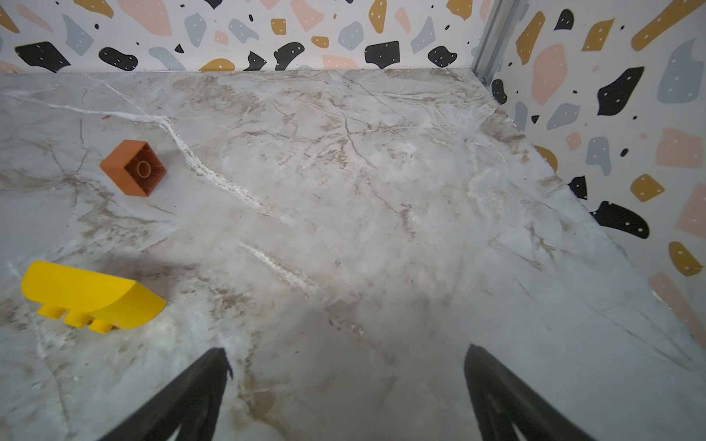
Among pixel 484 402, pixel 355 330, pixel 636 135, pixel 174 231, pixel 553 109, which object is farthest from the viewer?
pixel 553 109

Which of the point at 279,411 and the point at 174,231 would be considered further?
the point at 174,231

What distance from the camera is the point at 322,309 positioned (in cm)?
16.2

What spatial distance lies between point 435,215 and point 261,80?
291 millimetres

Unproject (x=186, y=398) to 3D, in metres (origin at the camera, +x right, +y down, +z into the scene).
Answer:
(-0.047, 0.049, 0.072)

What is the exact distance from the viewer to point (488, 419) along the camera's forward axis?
82mm

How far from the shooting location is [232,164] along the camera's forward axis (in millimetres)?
240

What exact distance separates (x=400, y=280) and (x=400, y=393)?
0.063 m

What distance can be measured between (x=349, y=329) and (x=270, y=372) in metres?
0.051

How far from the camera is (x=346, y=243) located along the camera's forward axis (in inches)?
7.55

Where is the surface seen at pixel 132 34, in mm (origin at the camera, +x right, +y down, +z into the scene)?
(-306, -245, 350)

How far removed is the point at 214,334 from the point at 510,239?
8.81 inches

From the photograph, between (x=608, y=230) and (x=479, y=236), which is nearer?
(x=479, y=236)

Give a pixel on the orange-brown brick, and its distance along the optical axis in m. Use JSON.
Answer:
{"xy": [133, 168], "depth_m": 0.201}

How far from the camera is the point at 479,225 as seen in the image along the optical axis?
20.6 cm

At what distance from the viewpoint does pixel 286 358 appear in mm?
144

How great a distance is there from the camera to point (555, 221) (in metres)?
0.211

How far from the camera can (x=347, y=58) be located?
0.397 meters
